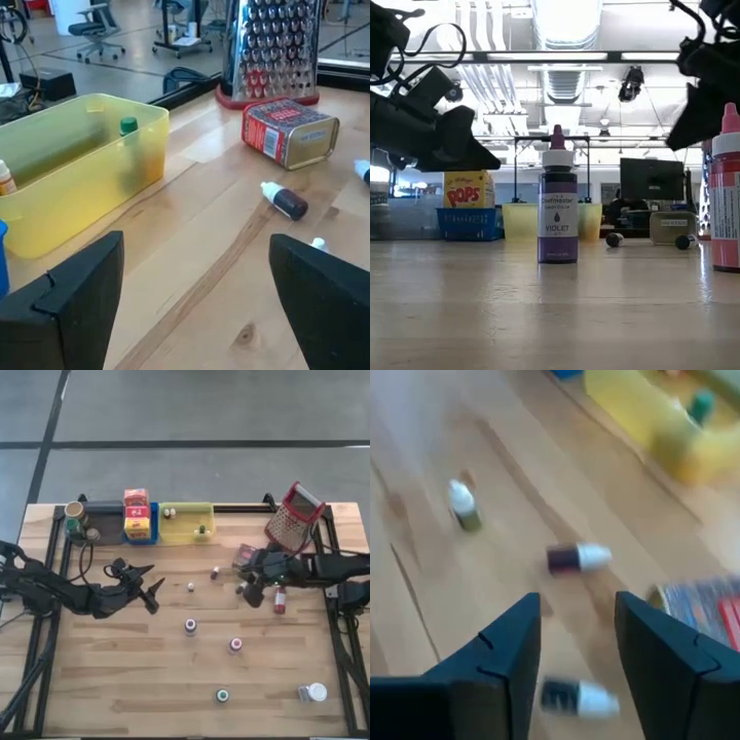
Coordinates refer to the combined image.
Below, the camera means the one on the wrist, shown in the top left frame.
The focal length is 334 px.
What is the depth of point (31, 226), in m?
0.247
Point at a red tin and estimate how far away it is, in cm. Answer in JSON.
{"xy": [288, 131], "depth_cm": 32.2}
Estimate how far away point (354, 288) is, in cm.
6.8
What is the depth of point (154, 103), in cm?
48.5
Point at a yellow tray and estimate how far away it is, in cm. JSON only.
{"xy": [82, 170], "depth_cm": 26.1}
